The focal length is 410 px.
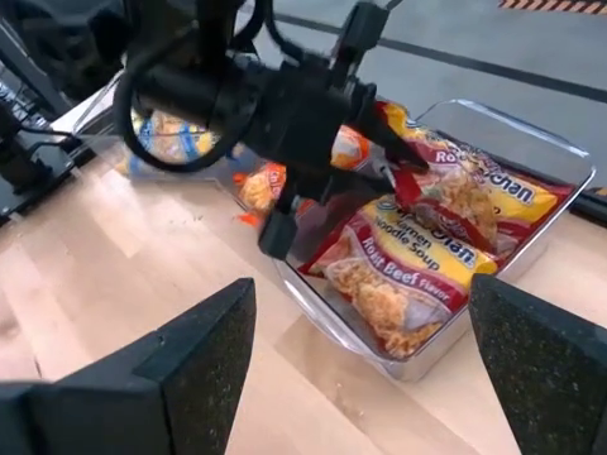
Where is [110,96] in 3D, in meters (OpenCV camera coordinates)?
(-0.282, -0.192, 0.612)

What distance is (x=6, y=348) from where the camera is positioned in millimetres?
497

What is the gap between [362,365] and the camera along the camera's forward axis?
369 millimetres

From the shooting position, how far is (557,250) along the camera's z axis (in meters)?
0.380

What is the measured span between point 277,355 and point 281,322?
3.4 cm

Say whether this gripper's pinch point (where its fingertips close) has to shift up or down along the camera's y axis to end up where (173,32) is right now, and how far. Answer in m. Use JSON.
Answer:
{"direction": "up", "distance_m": 0.124}

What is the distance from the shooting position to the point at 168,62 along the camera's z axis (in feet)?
0.818

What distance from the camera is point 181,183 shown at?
59.1cm

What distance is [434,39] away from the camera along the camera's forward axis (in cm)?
204.6

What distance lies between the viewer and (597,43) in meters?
1.717

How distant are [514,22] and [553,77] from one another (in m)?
0.481

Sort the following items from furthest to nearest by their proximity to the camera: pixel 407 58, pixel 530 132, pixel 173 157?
1. pixel 407 58
2. pixel 173 157
3. pixel 530 132

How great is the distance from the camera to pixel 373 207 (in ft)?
1.191

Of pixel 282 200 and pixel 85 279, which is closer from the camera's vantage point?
pixel 282 200

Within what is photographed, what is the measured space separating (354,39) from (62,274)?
19.00 inches

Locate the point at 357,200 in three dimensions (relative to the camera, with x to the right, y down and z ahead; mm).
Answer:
(50, -25, 380)

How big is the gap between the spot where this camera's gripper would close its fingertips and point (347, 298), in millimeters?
240

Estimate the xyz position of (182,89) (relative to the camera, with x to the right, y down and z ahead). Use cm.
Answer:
(-7.5, -8.7, 26.1)

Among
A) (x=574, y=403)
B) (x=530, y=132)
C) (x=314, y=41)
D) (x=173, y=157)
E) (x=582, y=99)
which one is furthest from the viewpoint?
(x=314, y=41)

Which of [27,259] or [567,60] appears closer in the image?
[27,259]

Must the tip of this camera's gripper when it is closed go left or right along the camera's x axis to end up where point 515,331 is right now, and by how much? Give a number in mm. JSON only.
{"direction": "right", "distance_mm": 27}

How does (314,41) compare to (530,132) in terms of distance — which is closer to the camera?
(530,132)

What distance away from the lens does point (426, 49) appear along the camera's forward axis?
6.602 feet

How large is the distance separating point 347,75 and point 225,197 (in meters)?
0.312

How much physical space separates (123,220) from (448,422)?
475mm

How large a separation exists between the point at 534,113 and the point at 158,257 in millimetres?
1617

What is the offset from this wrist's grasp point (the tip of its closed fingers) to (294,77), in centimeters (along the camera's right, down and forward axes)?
(-2.2, -10.9, 14.1)
